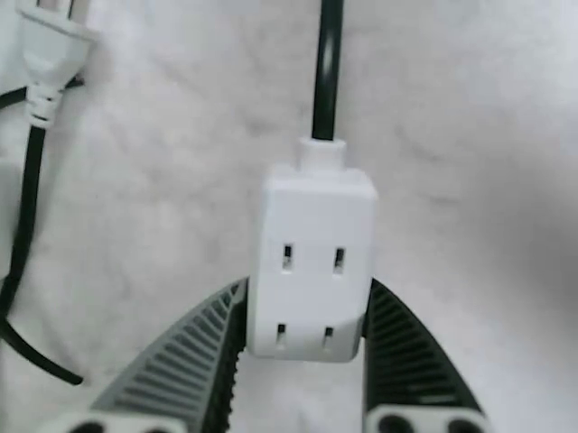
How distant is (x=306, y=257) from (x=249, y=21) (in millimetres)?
72

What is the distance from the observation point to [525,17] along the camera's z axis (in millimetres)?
116

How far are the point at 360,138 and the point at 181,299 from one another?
8.7 centimetres

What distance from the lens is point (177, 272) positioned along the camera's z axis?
0.490 feet

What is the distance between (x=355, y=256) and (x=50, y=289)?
4.71 inches

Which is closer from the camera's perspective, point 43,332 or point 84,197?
point 84,197

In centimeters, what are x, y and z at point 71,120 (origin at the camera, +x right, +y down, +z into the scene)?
(-6.8, -3.0, 13.4)

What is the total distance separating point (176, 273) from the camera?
15.0 centimetres

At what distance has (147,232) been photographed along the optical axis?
0.476 feet

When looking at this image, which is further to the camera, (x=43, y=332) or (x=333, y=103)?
(x=43, y=332)

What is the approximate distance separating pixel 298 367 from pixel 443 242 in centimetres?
7.2

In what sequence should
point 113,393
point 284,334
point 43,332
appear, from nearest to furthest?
point 113,393 → point 284,334 → point 43,332

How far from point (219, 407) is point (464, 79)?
110 millimetres

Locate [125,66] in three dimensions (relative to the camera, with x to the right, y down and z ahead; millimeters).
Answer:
(-48, -45, 128)

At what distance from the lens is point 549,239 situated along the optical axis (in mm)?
135

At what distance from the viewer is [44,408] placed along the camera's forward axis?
6.89 inches

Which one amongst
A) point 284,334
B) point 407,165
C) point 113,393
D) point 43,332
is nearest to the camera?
point 113,393

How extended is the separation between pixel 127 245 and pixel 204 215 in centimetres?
3.1

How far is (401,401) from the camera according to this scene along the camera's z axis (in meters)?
0.080

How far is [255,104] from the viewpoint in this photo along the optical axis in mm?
128

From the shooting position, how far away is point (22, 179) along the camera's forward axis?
5.60 inches

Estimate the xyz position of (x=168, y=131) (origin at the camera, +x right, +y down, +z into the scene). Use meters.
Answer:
(-0.036, -0.026, 0.133)

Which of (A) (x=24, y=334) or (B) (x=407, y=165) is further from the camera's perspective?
(A) (x=24, y=334)
